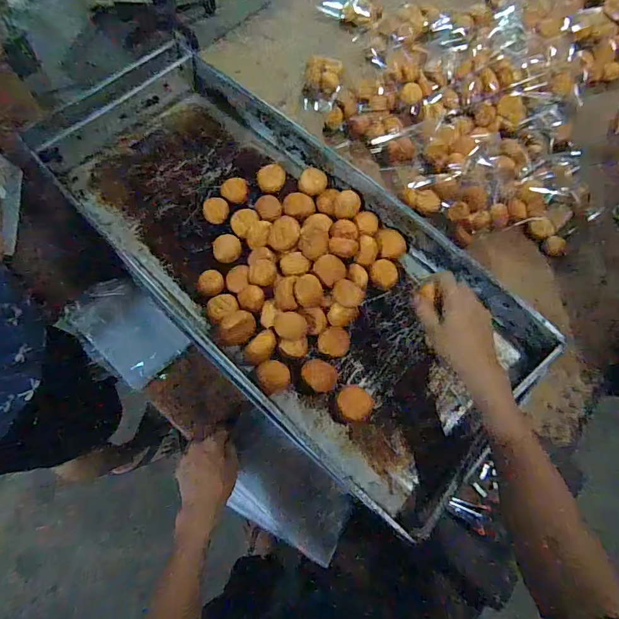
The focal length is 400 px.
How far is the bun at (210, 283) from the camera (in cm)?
65.6
